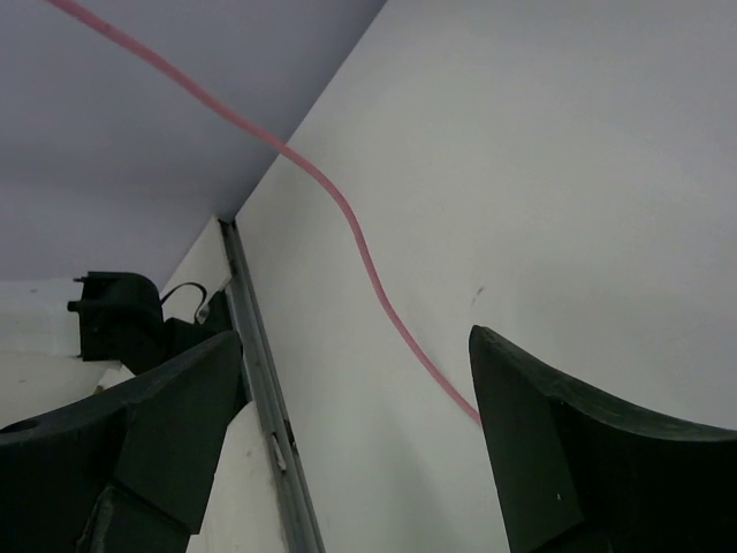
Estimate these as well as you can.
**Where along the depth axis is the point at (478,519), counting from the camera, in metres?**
0.225m

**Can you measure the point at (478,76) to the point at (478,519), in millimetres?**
319mm

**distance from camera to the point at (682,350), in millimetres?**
190mm

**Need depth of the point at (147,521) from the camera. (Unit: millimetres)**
88mm

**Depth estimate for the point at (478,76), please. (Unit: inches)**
14.5in

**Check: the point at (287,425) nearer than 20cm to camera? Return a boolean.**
False

